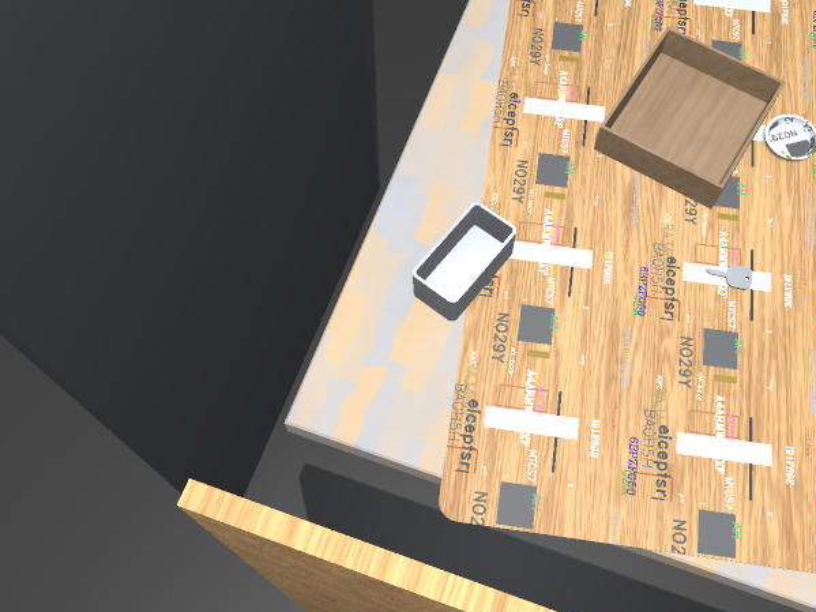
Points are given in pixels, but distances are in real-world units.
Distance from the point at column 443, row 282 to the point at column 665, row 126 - 28 cm
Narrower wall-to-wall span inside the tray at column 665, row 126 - 12 cm
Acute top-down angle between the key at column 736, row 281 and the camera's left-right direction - 15°
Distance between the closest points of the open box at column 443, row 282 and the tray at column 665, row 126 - 14 cm
